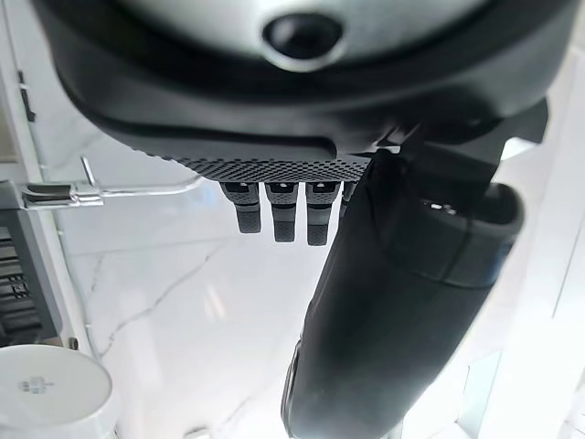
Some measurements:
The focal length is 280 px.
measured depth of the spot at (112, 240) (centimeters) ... 57
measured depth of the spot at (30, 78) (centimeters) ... 44
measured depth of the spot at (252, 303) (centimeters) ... 79
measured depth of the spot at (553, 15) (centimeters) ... 4
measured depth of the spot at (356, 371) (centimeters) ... 7
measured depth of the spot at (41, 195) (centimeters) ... 40
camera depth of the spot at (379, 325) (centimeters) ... 7
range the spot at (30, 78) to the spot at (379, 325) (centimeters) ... 66
